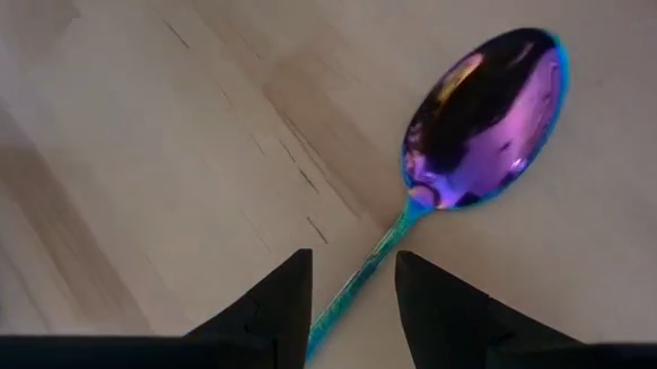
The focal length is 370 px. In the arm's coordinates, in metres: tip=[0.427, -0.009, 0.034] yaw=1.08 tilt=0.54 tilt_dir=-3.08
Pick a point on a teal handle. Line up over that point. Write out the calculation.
Teal handle: at (417, 210)
Spot straight below the gripper: (380, 265)
Error right in the picture ≈ 0.014 m
Error up in the picture ≈ 0.020 m
Picture right, in the arm's axes = (cos(yaw), sin(yaw)) = (cos(1.08), sin(1.08)) = (0.471, 0.882)
Picture up, in the arm's axes = (-sin(yaw), cos(yaw)) = (-0.882, 0.471)
Move = error right × picture right + error up × picture up = 0.014 × (0.471, 0.882) + 0.020 × (-0.882, 0.471) = (-0.011, 0.022) m
New position = tip + move = (0.427, -0.009) + (-0.011, 0.022) = (0.416, 0.013) m
Length of the move = √((-0.011)² + 0.022²) = 0.025 m
Lined up before the move (within 0.02 m)? 0.025 ≥ 0.02, so no
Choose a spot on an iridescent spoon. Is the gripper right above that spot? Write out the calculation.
Iridescent spoon: at (487, 114)
Spot straight below the gripper: (380, 265)
Error right in the picture ≈ 0.038 m
Error up in the picture ≈ 0.048 m
Picture right, in the arm's axes = (cos(yaw), sin(yaw)) = (cos(1.08), sin(1.08)) = (0.471, 0.882)
Picture up, in the arm's axes = (-sin(yaw), cos(yaw)) = (-0.882, 0.471)
Move = error right × picture right + error up × picture up = 0.038 × (0.471, 0.882) + 0.048 × (-0.882, 0.471) = (-0.024, 0.056) m
New position = tip + move = (0.427, -0.009) + (-0.024, 0.056) = (0.403, 0.047) m
Length of the move = √((-0.024)² + 0.056²) = 0.061 m
Lined up (within 0.02 m)? 0.061 ≥ 0.02, so no
